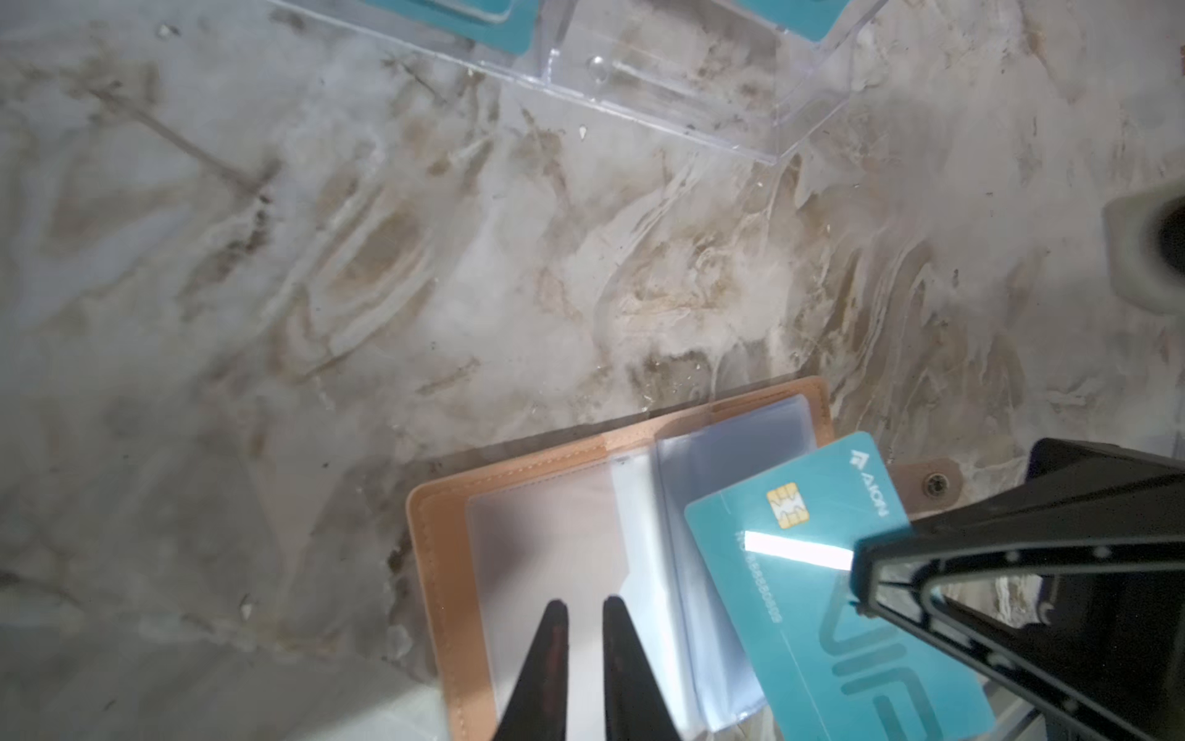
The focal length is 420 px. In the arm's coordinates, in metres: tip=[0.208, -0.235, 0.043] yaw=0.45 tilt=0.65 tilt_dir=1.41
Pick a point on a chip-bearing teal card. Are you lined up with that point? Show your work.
Chip-bearing teal card: pixel (853, 683)
Going straight down, the gripper lands at: (541, 583)
Gap right in the image ≈ 0.080 m
Gap up in the image ≈ -0.025 m
Image right, in the arm's axes = (cos(yaw), sin(yaw)) = (cos(0.45), sin(0.45)) = (0.900, 0.435)
Image up, in the arm's axes = (-sin(yaw), cos(yaw)) = (-0.435, 0.900)
Move = gap right · image right + gap up · image up = 0.080 · (0.900, 0.435) + (-0.025) · (-0.435, 0.900) = (0.083, 0.012) m
New position = tip + move = (0.208, -0.235) + (0.083, 0.012) = (0.291, -0.223) m
Distance to move = √(0.083² + 0.012²) = 0.084 m
Lined up (within 0.02 m)? 0.084 ≥ 0.02, so no
